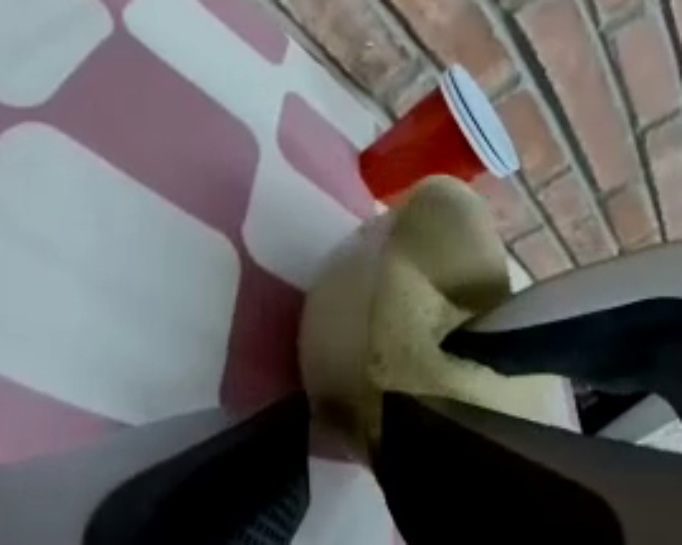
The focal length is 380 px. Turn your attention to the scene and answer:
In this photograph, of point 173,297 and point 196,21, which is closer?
point 173,297

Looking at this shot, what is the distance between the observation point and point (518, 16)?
22.8 cm

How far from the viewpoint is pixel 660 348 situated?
0.101m

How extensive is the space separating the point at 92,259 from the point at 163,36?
119 millimetres

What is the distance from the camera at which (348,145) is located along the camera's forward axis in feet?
0.818

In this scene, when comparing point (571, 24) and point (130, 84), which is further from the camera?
point (571, 24)

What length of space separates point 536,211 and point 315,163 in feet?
0.994

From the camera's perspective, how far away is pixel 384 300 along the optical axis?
121 mm

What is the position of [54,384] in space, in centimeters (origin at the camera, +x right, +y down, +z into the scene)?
(-7.3, 3.1, 8.6)

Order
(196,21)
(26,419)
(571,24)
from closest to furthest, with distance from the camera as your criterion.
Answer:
(26,419) → (196,21) → (571,24)

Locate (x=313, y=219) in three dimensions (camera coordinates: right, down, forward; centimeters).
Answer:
(-1.4, -2.7, 19.3)

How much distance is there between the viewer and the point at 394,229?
0.123 m

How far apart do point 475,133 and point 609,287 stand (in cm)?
12.1

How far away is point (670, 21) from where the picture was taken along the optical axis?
0.684ft

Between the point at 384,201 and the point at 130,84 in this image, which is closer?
the point at 130,84

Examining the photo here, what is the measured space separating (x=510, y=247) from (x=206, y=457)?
0.457 metres

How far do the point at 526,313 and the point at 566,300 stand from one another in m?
0.014

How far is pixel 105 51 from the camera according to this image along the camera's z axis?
125 mm

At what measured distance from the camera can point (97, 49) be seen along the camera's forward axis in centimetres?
12.2

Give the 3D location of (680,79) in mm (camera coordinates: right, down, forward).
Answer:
(309, -163, 248)

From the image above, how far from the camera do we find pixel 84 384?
0.092 metres

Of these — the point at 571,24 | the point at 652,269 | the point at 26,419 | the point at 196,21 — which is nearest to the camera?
the point at 26,419

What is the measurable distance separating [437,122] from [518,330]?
138 millimetres
